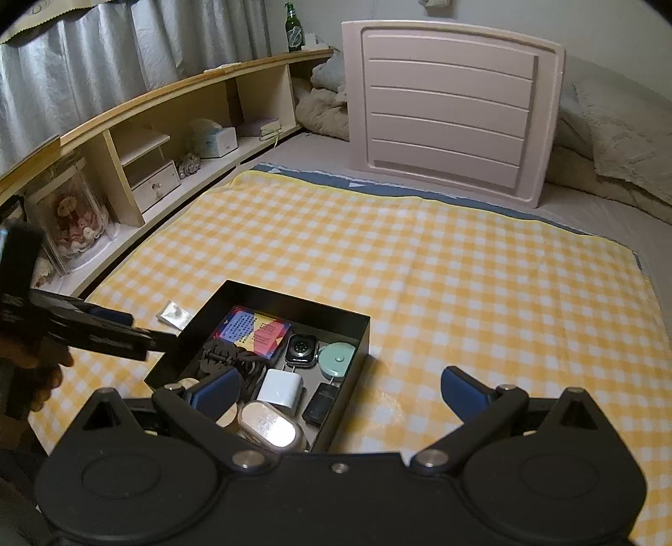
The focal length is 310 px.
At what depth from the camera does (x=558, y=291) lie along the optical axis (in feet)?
1.382

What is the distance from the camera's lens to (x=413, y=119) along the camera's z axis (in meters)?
0.669

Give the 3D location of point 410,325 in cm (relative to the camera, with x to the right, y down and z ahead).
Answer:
(8.7, 4.5, 40.6)

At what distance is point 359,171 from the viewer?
0.825m

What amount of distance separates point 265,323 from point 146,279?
27.4cm

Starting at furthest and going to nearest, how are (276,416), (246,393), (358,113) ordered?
(358,113), (246,393), (276,416)

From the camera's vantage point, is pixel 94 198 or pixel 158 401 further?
pixel 94 198

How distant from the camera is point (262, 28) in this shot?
3.391 ft

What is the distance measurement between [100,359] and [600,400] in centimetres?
69.7

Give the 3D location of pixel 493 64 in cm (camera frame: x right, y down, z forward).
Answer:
(31.9, -48.7, 48.4)

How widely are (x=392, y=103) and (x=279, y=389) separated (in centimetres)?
68.7

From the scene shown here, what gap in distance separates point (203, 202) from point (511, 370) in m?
0.682

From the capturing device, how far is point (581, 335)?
0.355m

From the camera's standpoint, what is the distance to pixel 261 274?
498 millimetres

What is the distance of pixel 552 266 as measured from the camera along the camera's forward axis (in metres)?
0.459

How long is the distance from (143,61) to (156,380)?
1.021 metres

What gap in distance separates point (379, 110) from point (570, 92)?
778 mm

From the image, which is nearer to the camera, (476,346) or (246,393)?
(246,393)

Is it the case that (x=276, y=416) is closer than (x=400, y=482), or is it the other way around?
(x=400, y=482)

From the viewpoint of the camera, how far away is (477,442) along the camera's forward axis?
0.200 ft

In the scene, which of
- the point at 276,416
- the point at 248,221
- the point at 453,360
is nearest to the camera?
the point at 276,416

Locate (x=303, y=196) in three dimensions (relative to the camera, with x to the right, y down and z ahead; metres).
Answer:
(-0.090, -0.210, 0.668)

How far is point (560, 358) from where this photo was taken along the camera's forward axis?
1.098ft
